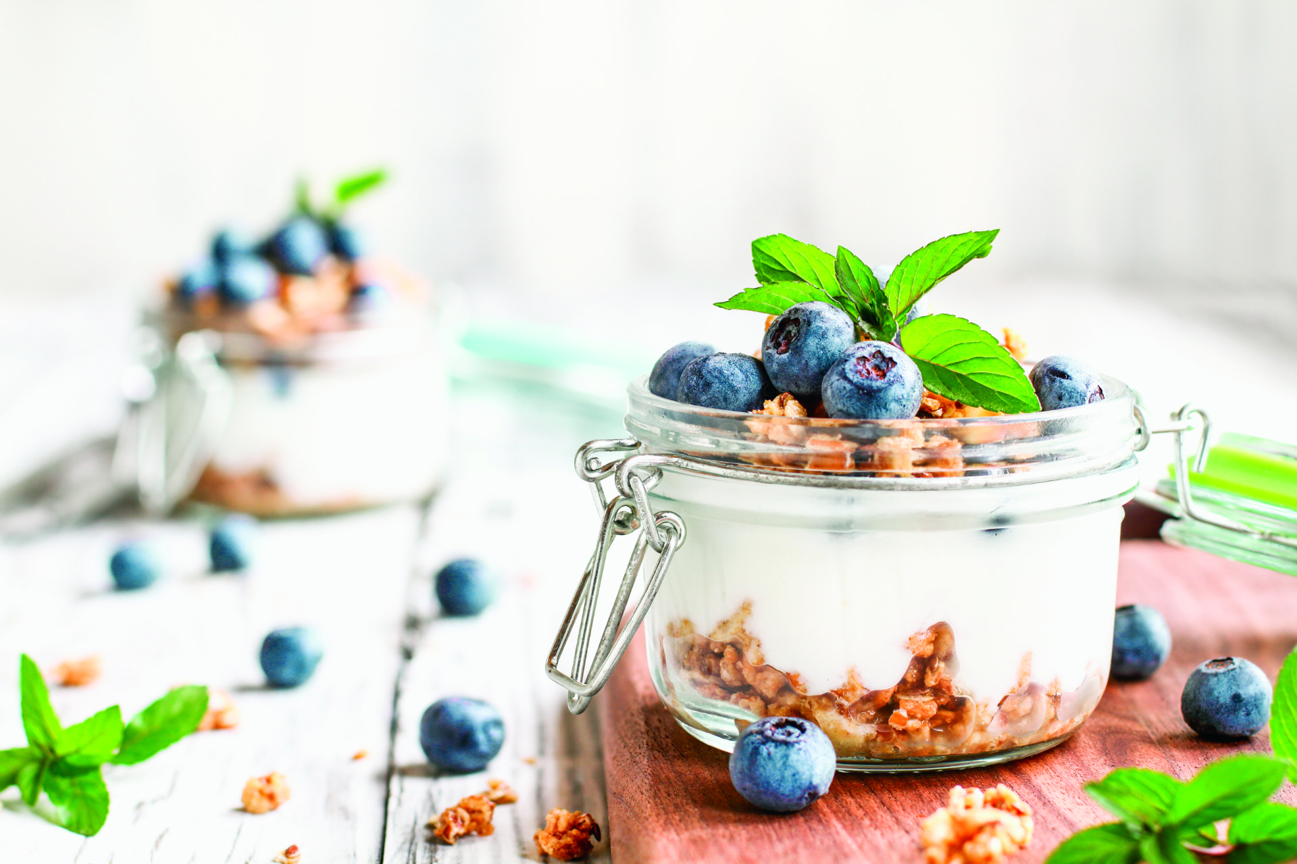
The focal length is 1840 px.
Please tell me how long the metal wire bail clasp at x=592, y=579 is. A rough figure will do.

It's about 49 millimetres long.

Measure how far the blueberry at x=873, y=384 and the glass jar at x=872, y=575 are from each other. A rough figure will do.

My estimate is 32 millimetres.

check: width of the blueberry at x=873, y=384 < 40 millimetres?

yes

